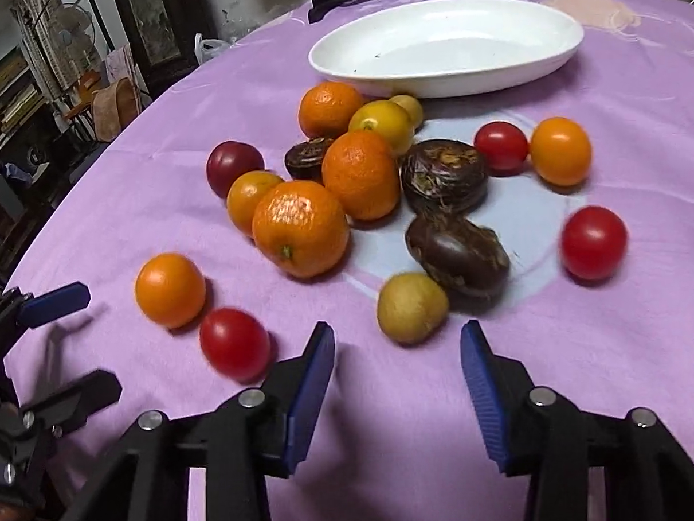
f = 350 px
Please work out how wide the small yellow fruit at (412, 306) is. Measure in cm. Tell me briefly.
The width across the small yellow fruit at (412, 306) works out to 2.5 cm.
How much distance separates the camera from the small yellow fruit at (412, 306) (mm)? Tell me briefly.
In this image, the depth of the small yellow fruit at (412, 306) is roughly 119 mm.
